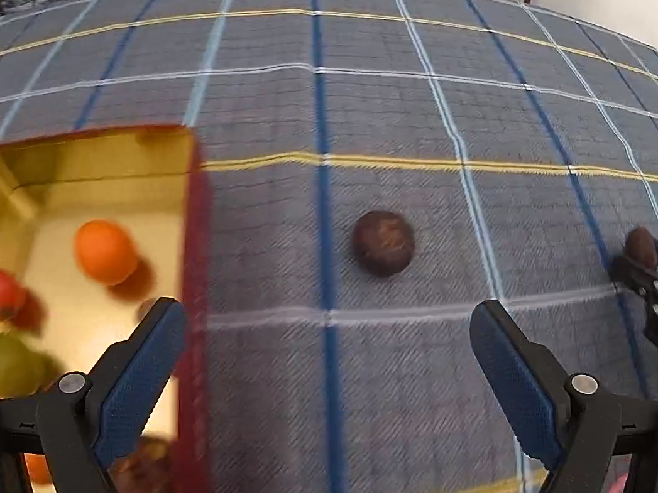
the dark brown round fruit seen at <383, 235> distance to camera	8 in
